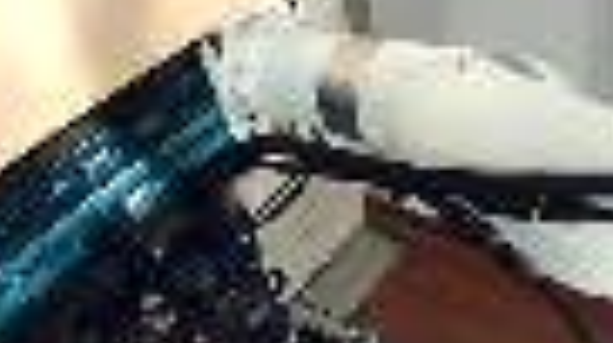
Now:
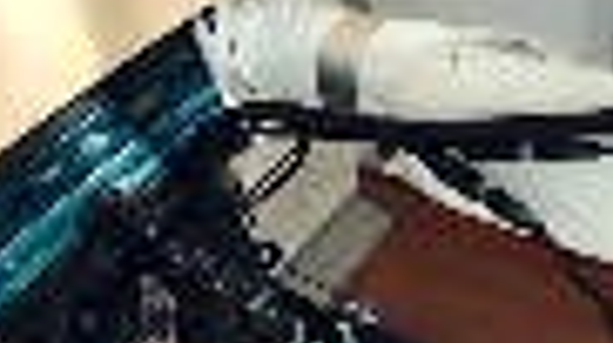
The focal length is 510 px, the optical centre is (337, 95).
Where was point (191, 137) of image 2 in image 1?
[196, 160]
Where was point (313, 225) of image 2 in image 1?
[320, 257]
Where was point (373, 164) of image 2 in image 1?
[379, 197]
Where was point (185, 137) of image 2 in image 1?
[189, 159]
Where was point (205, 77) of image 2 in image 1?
[211, 100]
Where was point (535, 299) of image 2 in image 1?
[543, 339]
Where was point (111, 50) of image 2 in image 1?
[117, 71]
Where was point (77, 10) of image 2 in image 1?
[85, 28]
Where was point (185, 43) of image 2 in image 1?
[191, 65]
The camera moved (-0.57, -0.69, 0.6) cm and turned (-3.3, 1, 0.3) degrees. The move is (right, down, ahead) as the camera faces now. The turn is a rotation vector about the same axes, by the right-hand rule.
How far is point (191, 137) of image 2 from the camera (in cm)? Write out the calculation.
In image 1: (196, 160)
Lens distortion: small
Without the rotation = (196, 160) rotated by (3.3, -1, -0.3) degrees = (187, 131)
Parallax in y = 131 − 137 = -6 px, too small to triangulate
Estimated depth ≈ 49.3 cm
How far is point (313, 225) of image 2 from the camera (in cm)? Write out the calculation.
In image 1: (320, 257)
Lens distortion: small
Without the rotation = (320, 257) rotated by (3.3, -1, -0.3) degrees = (312, 225)
Parallax in x = 312 − 313 = -1 px, too small to triangulate
Estimated depth ≈ 176.4 cm
